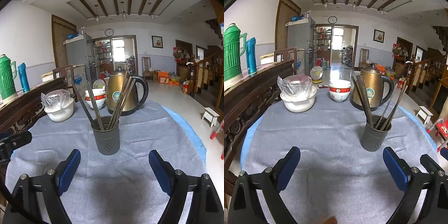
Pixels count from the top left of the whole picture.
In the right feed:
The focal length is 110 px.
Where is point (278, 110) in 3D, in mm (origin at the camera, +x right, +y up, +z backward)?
(-296, 14, -491)

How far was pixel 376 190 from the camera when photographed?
20.9cm

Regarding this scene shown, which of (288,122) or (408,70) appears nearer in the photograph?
(288,122)

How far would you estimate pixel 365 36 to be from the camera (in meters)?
3.493

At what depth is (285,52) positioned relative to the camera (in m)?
1.246

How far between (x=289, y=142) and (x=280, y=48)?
8.623 ft

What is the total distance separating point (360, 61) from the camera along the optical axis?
13.343ft

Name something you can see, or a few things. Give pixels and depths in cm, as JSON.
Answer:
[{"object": "grey cloth", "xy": [314, 172], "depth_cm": 25.5}]

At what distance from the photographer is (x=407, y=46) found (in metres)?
3.473

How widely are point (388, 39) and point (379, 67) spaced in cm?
159.9

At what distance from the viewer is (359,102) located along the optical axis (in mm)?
511

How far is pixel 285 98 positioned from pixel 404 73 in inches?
190.65

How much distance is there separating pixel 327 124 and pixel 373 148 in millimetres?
206

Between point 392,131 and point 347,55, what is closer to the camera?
point 392,131

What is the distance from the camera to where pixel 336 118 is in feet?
1.518

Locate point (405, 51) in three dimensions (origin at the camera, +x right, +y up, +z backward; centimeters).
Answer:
(324.7, 297.9, -362.1)

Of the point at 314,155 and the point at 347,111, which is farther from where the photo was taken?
the point at 347,111

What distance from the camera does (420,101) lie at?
2007mm
